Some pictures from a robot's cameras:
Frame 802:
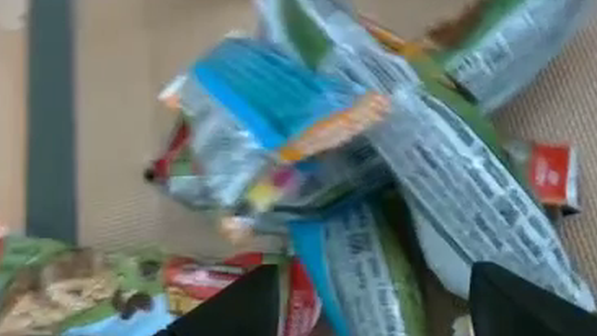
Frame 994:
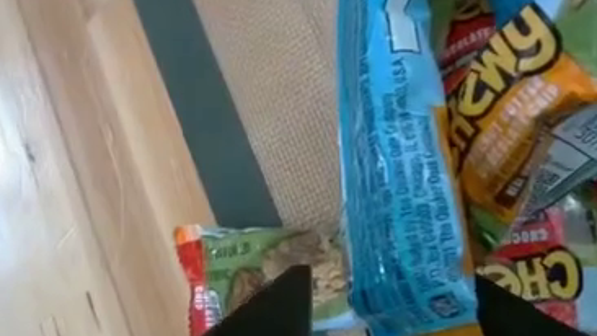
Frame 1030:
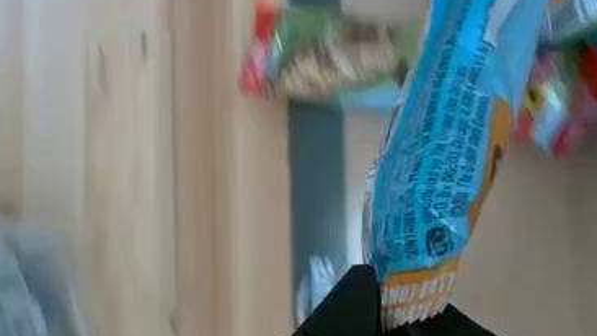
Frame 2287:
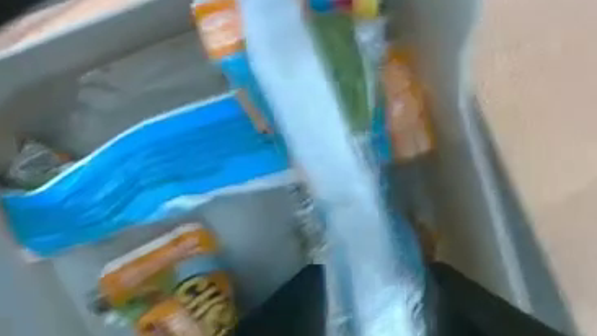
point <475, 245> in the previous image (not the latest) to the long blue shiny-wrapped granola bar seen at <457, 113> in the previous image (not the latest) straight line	12.0cm
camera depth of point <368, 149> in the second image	8.3cm
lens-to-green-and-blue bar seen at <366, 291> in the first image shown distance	13.8cm
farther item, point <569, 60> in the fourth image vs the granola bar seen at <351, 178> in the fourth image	Point <569, 60> in the fourth image
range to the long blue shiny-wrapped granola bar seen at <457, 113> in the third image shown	8.8cm
